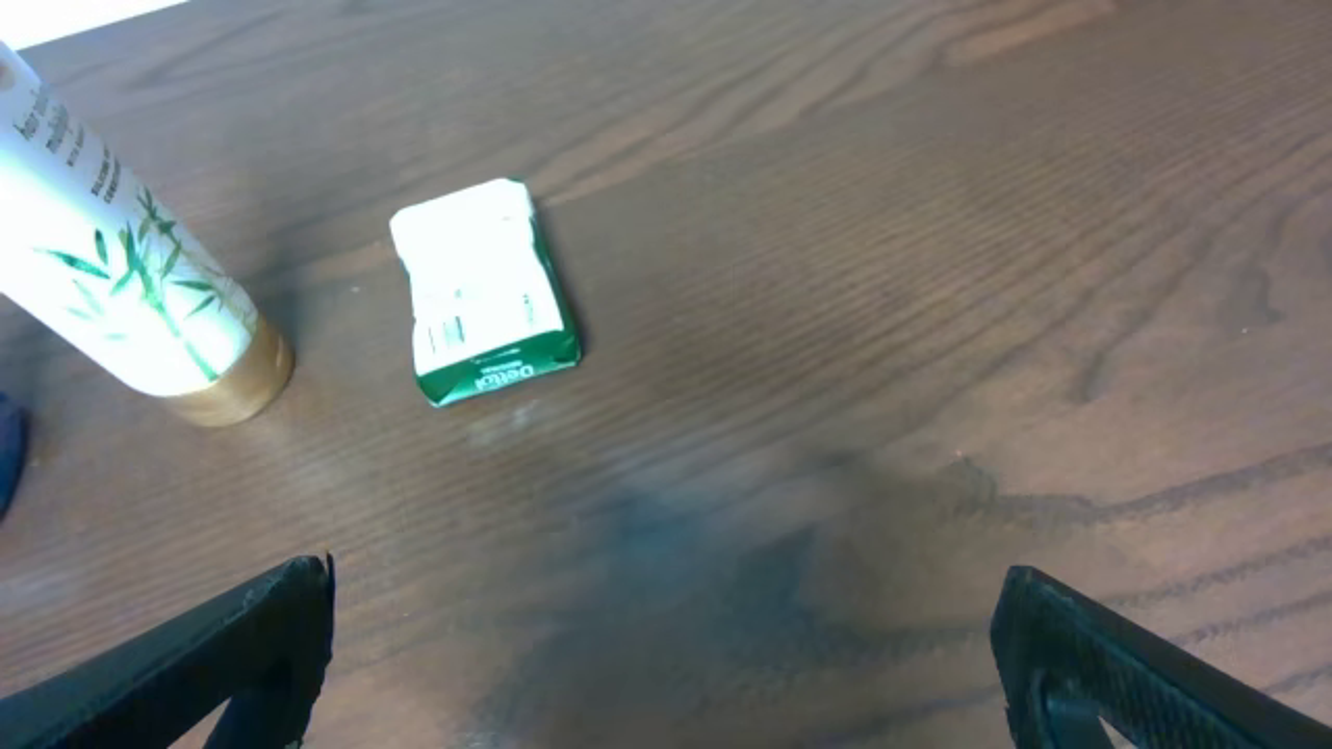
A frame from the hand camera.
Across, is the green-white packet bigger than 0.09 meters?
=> No
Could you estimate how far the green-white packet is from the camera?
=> 0.234 meters
